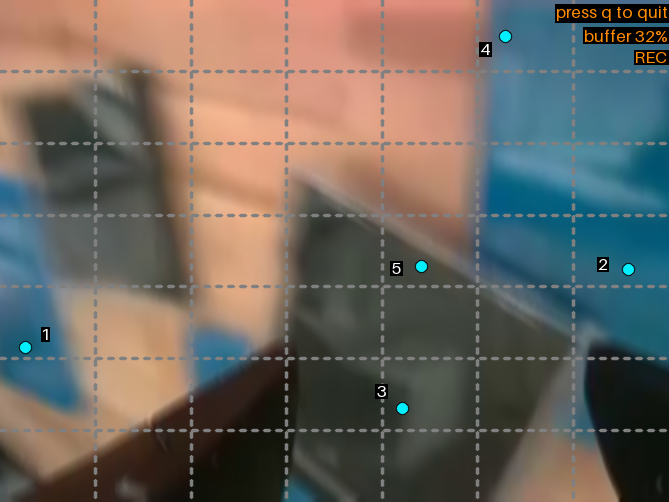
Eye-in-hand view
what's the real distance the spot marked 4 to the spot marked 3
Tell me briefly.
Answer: Measured point to point, the spot marked 4 and the spot marked 3 are 147 millimetres apart.
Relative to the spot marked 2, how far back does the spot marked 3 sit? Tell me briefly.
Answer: The front-to-back separation from the spot marked 2 back to the spot marked 3 is 64 millimetres.
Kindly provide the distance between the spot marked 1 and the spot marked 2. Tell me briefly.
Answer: As the crow flies, the spot marked 1 to the spot marked 2 is 458 millimetres.
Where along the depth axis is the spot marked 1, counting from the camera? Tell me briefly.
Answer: From where the picture was taken, the spot marked 1 is about 497 millimetres away.
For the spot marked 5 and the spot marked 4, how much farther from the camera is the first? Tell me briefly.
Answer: The extra depth of the spot marked 5 over the spot marked 4 is 32 millimetres.
